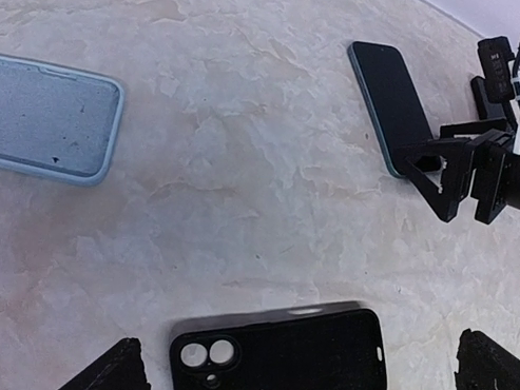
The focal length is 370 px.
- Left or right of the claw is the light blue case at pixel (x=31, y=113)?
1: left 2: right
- 1
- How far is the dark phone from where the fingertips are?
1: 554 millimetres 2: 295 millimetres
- 2
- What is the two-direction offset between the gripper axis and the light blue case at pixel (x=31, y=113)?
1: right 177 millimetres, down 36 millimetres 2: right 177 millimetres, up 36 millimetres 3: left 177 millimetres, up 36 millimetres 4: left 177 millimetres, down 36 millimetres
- 3
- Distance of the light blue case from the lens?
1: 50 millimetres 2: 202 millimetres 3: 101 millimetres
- 2
